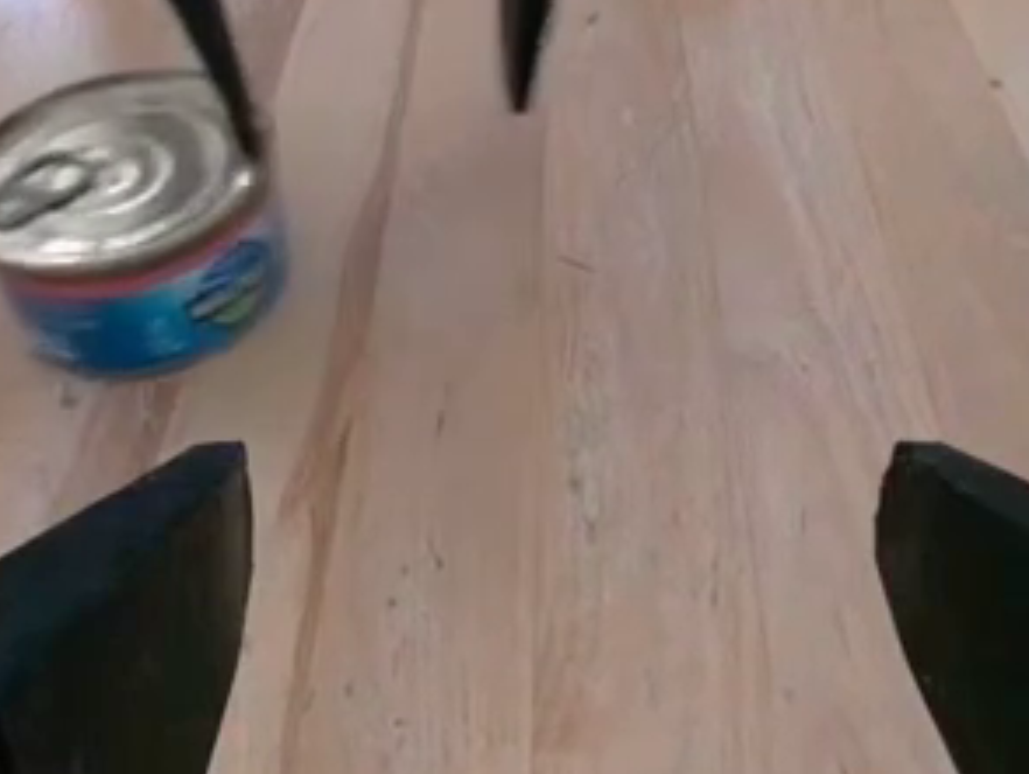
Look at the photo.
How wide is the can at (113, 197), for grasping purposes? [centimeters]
6.8cm
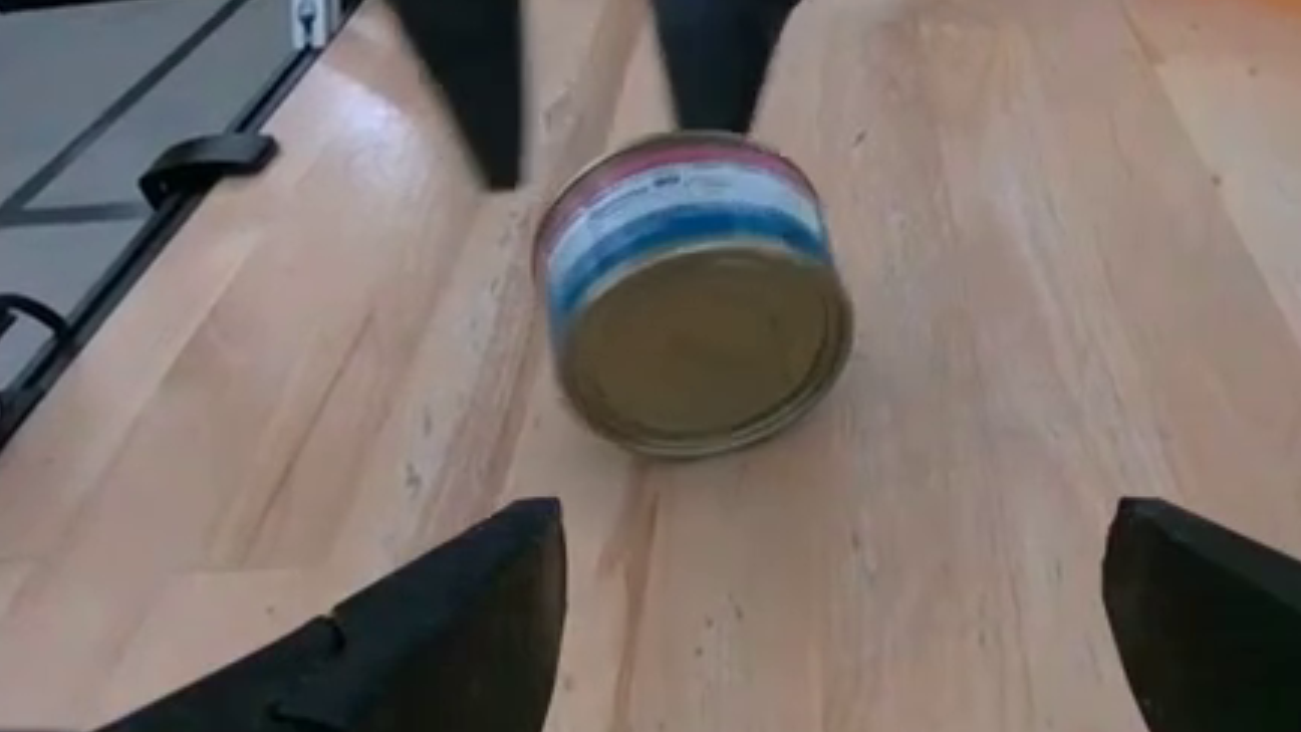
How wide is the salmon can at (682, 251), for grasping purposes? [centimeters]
7.5cm
